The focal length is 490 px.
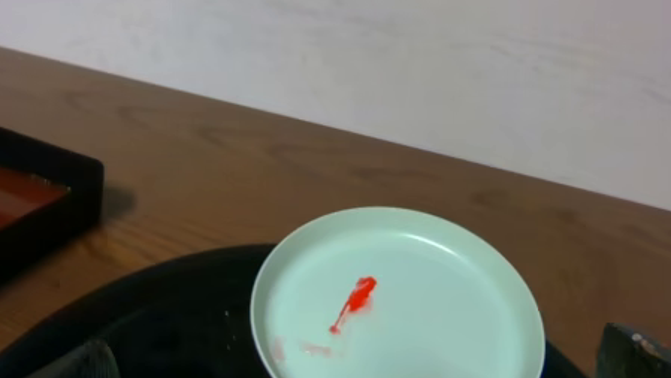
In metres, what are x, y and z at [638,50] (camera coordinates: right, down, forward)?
(0.327, -0.150, 0.515)

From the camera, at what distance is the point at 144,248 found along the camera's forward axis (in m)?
0.38

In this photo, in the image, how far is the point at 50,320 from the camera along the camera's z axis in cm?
29.2

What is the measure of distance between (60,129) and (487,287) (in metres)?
0.47

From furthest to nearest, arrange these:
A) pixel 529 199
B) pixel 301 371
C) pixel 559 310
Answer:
pixel 529 199 → pixel 559 310 → pixel 301 371

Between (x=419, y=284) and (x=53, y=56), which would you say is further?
(x=53, y=56)

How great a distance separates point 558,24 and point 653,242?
0.829 ft

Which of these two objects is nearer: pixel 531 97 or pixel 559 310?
pixel 559 310

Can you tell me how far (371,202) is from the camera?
19.13 inches

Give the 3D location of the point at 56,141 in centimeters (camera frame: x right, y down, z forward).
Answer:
(-29.1, -5.0, 50.7)

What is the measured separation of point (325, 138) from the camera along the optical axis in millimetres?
607

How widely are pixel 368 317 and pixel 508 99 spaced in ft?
1.18

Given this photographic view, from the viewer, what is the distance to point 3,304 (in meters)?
0.31

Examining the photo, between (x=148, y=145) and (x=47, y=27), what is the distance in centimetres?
33.3

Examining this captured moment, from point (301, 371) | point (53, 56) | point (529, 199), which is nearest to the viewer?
point (301, 371)

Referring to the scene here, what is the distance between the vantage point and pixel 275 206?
455 millimetres

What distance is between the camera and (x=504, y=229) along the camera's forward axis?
0.48 metres

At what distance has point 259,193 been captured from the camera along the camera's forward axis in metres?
0.47

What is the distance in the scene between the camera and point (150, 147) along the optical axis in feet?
1.72

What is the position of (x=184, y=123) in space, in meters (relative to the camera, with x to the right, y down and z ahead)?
(-0.182, -0.079, 0.589)

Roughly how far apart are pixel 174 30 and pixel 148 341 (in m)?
0.47

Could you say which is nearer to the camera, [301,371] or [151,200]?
[301,371]

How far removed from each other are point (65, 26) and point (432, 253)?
0.63m
